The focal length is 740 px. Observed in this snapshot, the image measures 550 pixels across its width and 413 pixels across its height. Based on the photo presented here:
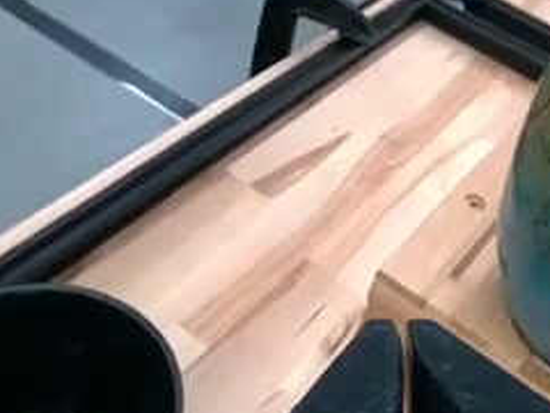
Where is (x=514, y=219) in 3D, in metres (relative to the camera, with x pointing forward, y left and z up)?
(0.214, -0.071, -0.004)

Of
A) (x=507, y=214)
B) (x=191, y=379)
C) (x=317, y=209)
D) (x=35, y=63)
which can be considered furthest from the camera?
(x=35, y=63)

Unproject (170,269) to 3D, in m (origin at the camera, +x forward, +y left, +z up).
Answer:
(0.458, 0.062, -0.039)

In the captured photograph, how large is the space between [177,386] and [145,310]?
136mm

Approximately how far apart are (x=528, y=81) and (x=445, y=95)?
0.096 metres

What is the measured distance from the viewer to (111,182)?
0.479m

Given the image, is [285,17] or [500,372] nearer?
[500,372]

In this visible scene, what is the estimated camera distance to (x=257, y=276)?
1.529ft

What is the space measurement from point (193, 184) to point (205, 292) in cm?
9.1

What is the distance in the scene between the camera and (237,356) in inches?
16.65

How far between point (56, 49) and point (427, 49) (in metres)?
1.621

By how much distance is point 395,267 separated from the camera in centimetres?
25.6

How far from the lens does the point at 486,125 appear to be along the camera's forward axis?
61.9cm

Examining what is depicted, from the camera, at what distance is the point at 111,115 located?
1932mm

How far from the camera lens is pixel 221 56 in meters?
2.197

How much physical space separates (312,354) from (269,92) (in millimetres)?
229

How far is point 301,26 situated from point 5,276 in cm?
37.1

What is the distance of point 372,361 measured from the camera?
0.088 metres

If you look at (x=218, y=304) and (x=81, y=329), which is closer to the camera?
(x=81, y=329)

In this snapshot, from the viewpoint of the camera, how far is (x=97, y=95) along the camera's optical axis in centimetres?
198.4

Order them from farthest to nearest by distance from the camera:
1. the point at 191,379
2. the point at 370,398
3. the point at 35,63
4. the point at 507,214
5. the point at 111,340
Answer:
the point at 35,63 → the point at 191,379 → the point at 111,340 → the point at 507,214 → the point at 370,398

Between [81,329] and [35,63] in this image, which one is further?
[35,63]

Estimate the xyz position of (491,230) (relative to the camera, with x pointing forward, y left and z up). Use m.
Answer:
(0.274, -0.082, -0.009)
